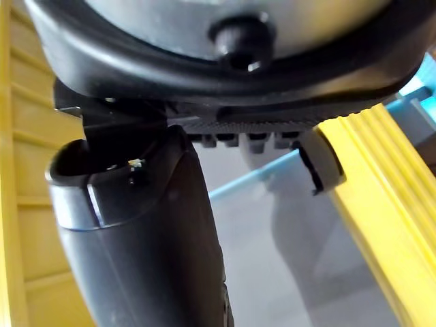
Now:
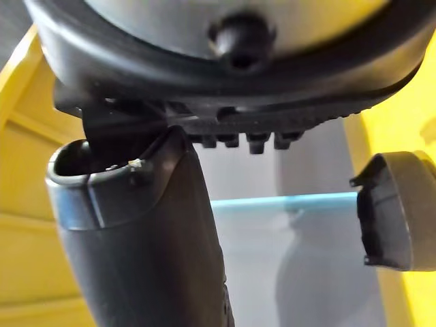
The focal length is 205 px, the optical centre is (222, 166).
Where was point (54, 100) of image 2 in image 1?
on the gripper
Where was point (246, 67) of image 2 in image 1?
on the gripper
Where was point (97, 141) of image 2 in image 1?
on the gripper
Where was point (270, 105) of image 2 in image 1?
on the gripper
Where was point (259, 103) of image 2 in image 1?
on the gripper
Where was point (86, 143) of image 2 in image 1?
on the gripper
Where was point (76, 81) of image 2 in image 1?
on the gripper
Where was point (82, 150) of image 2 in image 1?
on the gripper
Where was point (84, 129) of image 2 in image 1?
on the gripper
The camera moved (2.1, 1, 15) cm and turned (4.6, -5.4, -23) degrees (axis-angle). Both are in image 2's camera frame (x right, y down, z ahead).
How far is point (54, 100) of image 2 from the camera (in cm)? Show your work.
Match in image 1: it moves with the camera, so can't triangulate
Estimated depth ~ 7.6 cm
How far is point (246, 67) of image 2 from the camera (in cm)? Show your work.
Match in image 1: it moves with the camera, so can't triangulate
Estimated depth ~ 5.4 cm
